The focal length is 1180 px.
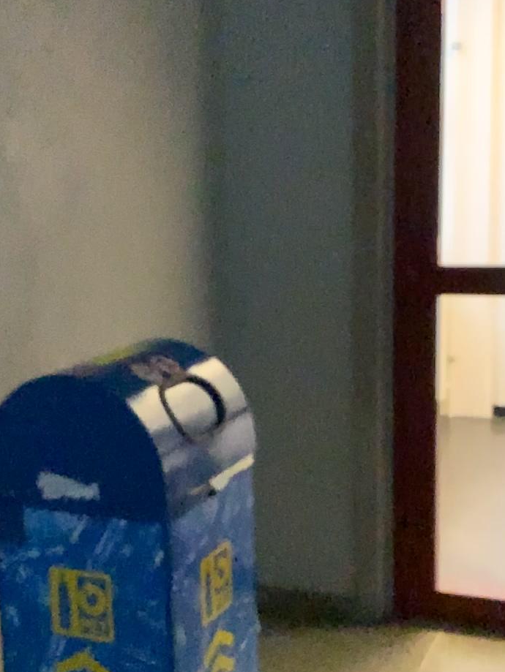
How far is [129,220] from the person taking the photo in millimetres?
3045

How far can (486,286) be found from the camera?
142 inches

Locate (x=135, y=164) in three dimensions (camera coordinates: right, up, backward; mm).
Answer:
(-304, 442, -3061)

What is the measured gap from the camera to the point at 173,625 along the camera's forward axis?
2001mm

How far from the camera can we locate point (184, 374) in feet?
7.02

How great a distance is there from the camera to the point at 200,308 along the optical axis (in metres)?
3.52

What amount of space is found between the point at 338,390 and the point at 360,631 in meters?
0.74

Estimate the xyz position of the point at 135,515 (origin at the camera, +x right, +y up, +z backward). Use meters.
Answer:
(-0.20, -0.31, -2.00)

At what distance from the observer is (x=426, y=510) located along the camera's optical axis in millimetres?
3604

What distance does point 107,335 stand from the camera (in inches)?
116

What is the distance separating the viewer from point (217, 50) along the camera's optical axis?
3.51m

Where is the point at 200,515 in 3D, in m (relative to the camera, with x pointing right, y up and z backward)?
(-0.09, -0.31, -2.05)

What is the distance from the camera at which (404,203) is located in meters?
3.45
